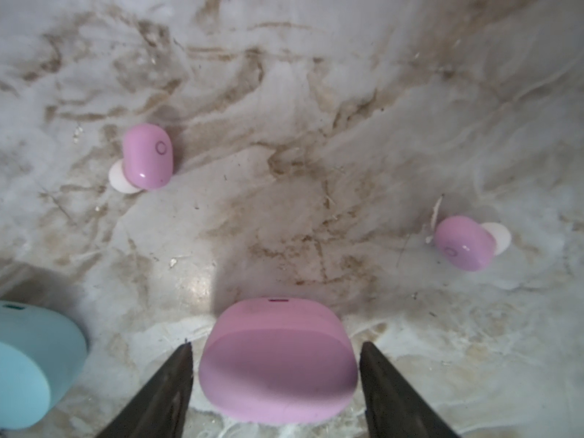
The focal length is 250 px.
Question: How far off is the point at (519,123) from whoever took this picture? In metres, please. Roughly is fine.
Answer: It's about 0.10 metres away.

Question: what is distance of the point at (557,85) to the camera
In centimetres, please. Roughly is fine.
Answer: It's roughly 9 centimetres from the lens.

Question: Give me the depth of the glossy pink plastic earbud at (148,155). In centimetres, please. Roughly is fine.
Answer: I'd say 8 centimetres.

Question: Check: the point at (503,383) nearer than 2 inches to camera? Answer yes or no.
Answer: no

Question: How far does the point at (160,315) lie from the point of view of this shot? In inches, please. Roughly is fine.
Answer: About 4 inches.

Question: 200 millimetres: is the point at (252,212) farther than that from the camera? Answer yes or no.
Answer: no

